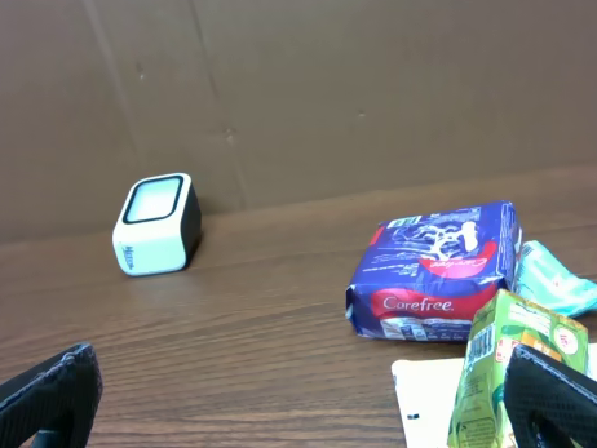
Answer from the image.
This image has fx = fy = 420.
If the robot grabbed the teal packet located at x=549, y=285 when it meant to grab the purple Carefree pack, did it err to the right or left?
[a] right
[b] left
a
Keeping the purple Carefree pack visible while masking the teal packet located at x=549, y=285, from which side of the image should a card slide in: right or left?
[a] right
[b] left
a
